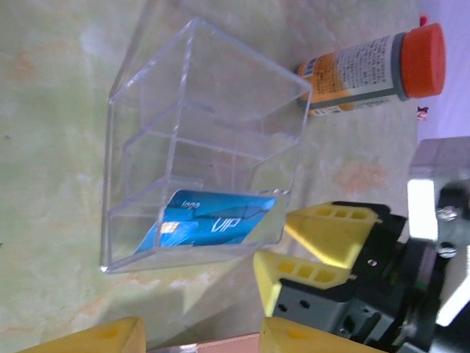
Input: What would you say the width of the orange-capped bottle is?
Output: 5.0 centimeters
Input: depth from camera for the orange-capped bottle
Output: 26.3 centimeters
